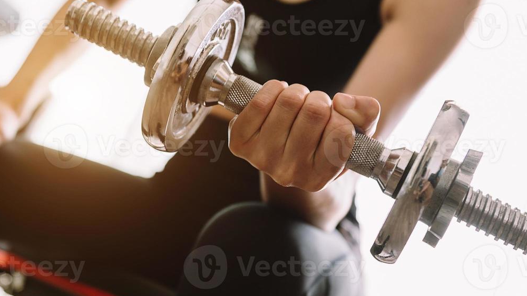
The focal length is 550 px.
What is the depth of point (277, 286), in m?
0.437
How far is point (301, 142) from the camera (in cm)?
39.7
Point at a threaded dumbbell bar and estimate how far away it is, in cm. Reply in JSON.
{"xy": [360, 155], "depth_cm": 38.8}
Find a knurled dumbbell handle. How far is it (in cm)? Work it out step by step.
Position in the image: (360, 147)
Endpoints: (228, 89), (379, 161)
Span in the image = √((379 - 228)² + (161 - 89)²) = 167 px
True span ≈ 11.9 cm
Depth = focal length × true span / span in the image = 550 × 11.9 / 167 = 39.2 cm
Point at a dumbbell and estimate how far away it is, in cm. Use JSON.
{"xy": [394, 170], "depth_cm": 37.5}
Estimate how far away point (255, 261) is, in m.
0.444
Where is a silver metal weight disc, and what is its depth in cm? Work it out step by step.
Position in the image: (420, 183)
Endpoints: (381, 260), (458, 107)
Span in the image = √((458 - 381)² + (260 - 107)²) = 171 px
True span ≈ 11.4 cm
Depth = focal length × true span / span in the image = 550 × 11.4 / 171 = 36.7 cm
